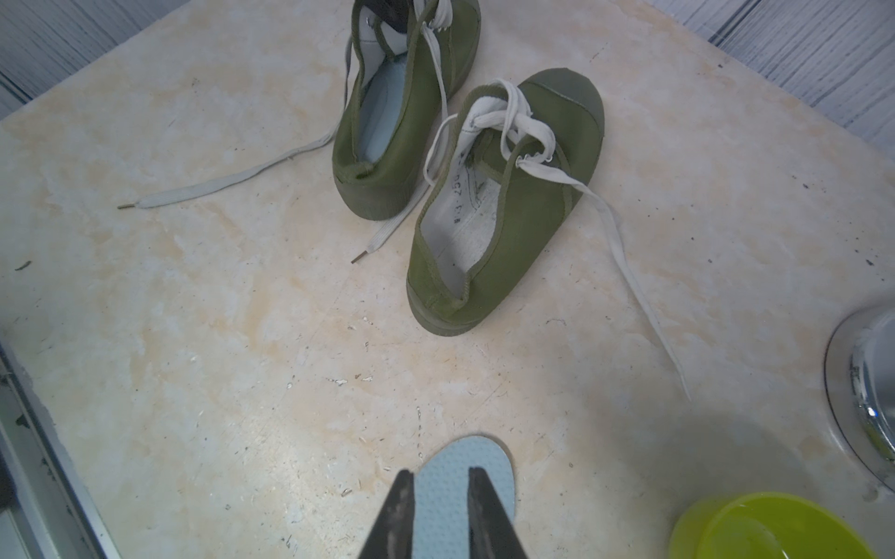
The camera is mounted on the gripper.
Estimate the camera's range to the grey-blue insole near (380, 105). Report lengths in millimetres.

It's about 279 millimetres away.

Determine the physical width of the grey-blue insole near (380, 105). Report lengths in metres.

I'd estimate 0.034 metres.

